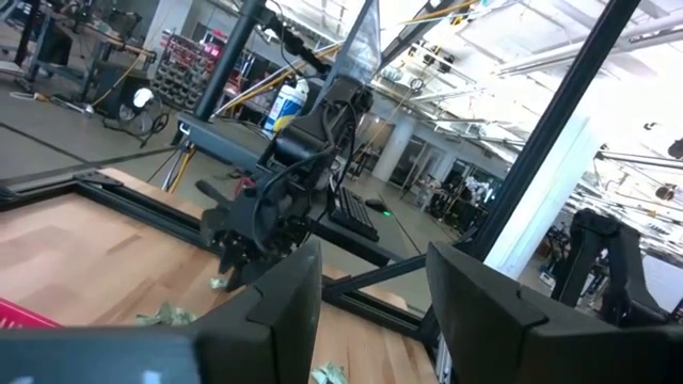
Input: Is the red basket located at column 17, row 318 inside 18 centimetres of the manipulator's finger tips? Return a boolean.
Output: False
